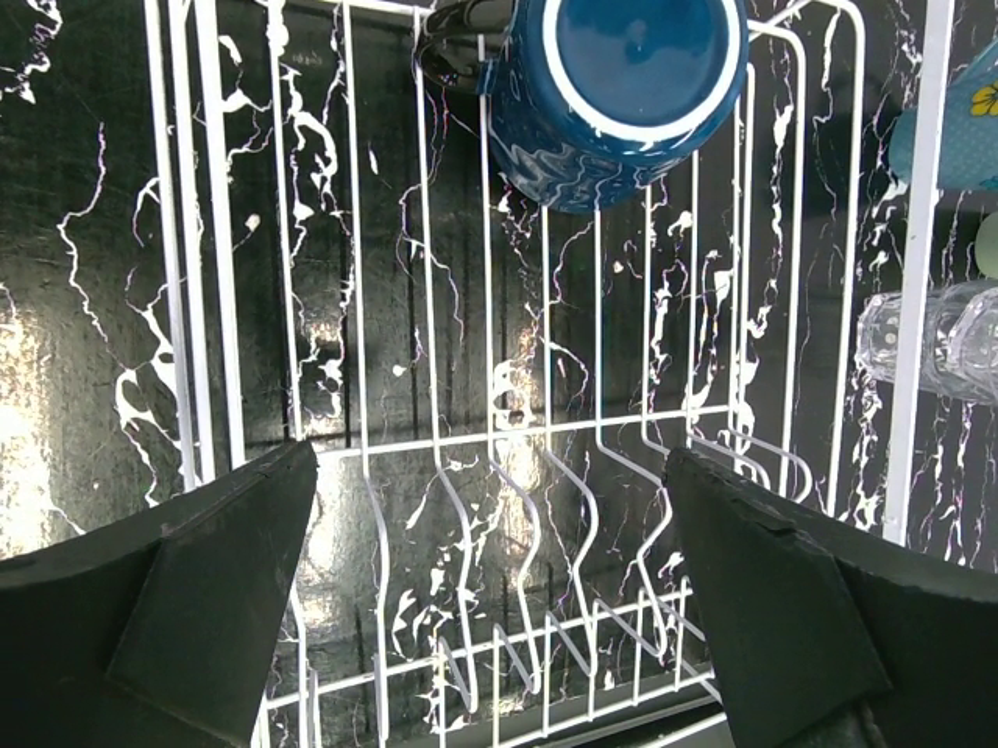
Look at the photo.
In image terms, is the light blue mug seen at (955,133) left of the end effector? No
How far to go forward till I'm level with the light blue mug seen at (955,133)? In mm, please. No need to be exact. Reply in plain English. Estimated 287 mm.
